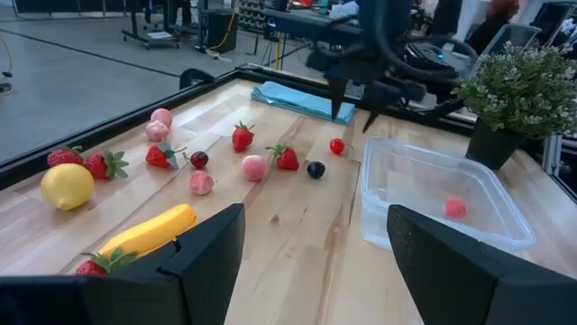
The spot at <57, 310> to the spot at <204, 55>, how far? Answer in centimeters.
Approx. 394.1 cm
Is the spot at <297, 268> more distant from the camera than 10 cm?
Yes
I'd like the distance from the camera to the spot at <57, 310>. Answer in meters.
Approx. 0.036 m
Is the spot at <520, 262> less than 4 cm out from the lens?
No
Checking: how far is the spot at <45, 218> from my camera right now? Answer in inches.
Approx. 11.5 in
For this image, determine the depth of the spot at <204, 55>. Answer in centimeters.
Approx. 358.1 cm
